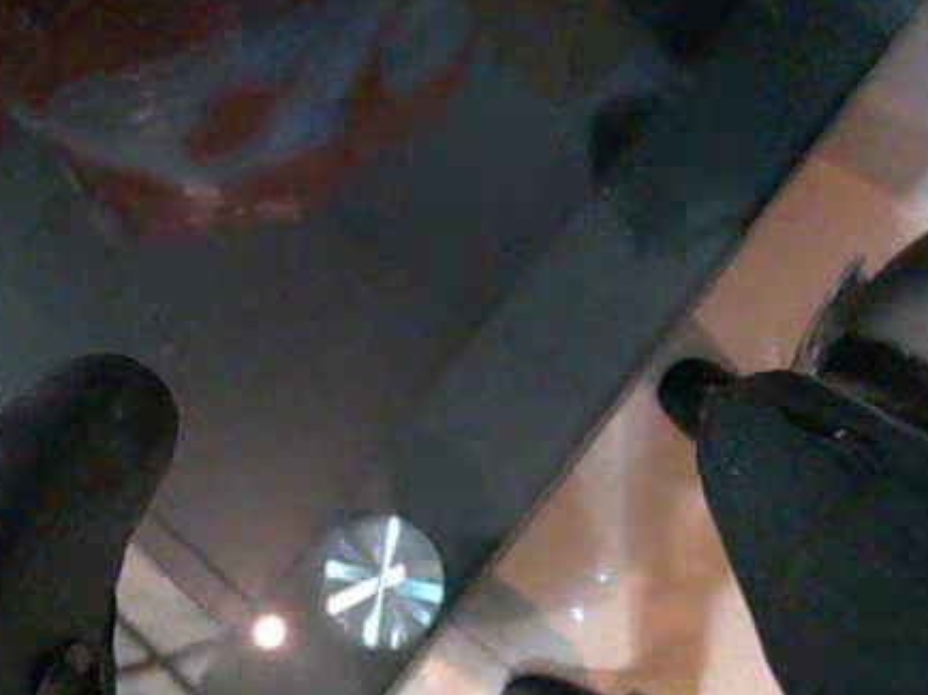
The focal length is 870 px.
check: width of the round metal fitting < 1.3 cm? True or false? false
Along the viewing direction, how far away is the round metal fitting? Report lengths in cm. about 21.3 cm
